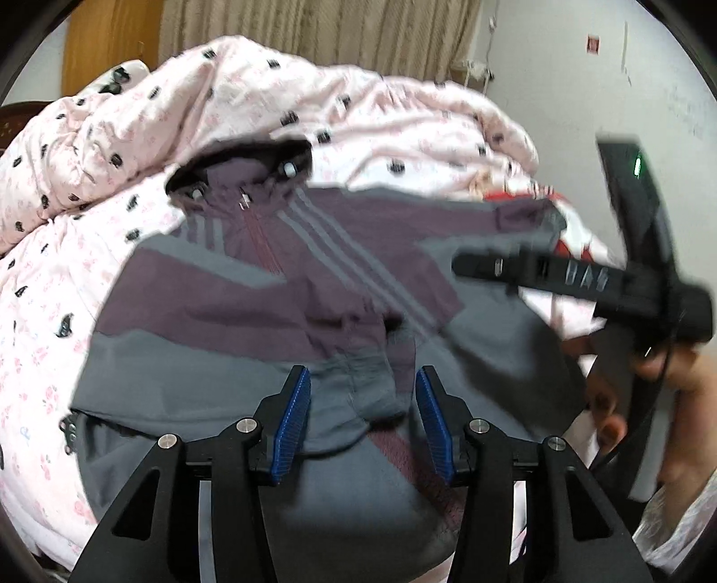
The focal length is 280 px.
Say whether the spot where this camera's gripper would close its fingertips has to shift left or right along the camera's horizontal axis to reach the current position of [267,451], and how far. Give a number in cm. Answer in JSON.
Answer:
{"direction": "left", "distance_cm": 2.6}

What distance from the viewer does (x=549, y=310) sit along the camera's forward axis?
0.255 m

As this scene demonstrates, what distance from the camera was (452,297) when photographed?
0.759 feet

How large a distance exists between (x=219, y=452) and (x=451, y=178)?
47.8cm

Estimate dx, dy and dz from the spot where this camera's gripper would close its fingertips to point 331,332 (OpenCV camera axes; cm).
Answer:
(-1.6, -1.8, 2.8)

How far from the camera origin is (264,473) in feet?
0.203

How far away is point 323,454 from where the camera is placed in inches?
4.54

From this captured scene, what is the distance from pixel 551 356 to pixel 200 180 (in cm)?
44.8

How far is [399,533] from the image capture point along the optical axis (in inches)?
3.60

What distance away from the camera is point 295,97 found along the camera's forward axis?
38.2 centimetres

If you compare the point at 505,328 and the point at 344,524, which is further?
the point at 505,328

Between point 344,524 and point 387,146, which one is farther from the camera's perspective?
point 387,146

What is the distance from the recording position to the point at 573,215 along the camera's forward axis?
1.210ft

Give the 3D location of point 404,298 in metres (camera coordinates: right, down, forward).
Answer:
(0.037, -0.004, 0.224)

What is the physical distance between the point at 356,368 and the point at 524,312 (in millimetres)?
172

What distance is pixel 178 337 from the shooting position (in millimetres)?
146

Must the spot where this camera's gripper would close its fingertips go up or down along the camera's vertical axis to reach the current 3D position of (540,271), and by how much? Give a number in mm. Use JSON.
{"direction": "up", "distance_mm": 50}

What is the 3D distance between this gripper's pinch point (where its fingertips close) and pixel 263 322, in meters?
0.069

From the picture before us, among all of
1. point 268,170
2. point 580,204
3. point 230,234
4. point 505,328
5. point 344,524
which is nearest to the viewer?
point 344,524

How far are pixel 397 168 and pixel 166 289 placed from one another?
0.370m

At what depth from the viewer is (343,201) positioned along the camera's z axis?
31.8 centimetres

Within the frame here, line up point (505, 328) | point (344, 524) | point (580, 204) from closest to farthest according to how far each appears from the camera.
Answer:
point (344, 524)
point (505, 328)
point (580, 204)

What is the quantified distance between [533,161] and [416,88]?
0.402m

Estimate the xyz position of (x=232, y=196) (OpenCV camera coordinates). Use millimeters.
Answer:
(-152, -128, 286)

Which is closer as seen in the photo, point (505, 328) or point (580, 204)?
point (505, 328)

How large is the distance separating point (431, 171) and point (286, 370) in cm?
41.0

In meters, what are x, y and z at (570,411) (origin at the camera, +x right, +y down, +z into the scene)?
(0.164, 0.083, 0.155)
